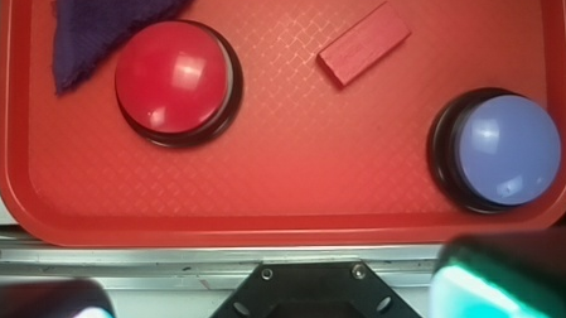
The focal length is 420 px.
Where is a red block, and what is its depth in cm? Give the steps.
Pixel: (364, 44)
Edges: (327, 72), (400, 17)
Apparent size = sqrt((400 - 327)**2 + (72 - 17)**2) = 91 px
Physical size ~ 6.3 cm
Distance from the camera = focal length * physical size / apparent size = 420 * 6.3 / 91 = 29.1 cm
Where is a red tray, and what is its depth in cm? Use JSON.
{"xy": [274, 212], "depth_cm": 28.5}
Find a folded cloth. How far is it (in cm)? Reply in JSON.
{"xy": [103, 18], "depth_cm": 28.1}
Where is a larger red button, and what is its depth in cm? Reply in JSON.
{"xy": [177, 77], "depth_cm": 25.1}
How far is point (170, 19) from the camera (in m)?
0.288
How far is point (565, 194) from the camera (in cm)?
27.8
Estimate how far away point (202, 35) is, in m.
0.259
